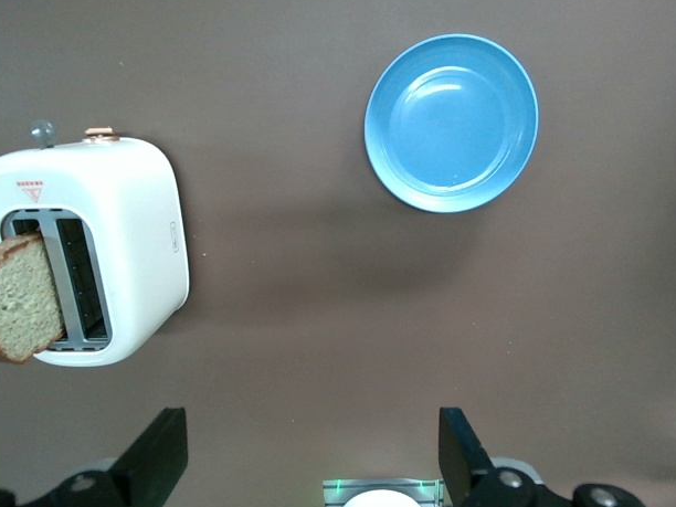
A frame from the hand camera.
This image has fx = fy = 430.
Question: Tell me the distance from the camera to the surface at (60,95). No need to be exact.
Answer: 52 centimeters, roughly.

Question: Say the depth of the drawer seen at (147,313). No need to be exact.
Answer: I don't see the drawer anywhere in the frame.

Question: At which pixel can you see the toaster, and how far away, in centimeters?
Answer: (105,250), 40 centimeters

